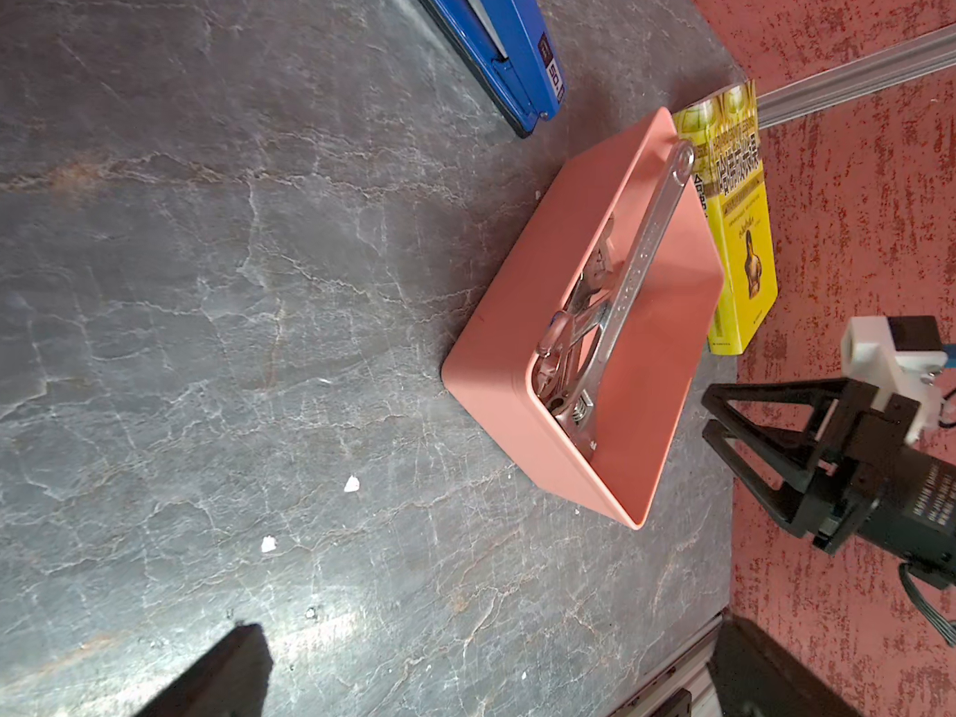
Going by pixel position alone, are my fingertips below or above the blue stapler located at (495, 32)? below
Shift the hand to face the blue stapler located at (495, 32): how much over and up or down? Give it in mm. right by 2 millimeters, up by 139 millimeters
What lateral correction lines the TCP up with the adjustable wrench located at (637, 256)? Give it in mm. right by 95 millimeters
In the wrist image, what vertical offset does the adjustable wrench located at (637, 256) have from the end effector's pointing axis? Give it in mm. up by 18 millimeters
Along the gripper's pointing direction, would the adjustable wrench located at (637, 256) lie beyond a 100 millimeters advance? yes
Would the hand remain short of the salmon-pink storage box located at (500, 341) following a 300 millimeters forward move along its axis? no
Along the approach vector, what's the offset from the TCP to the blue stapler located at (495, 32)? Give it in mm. approximately 296 millimeters
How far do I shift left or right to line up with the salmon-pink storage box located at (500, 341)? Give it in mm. right by 5 millimeters
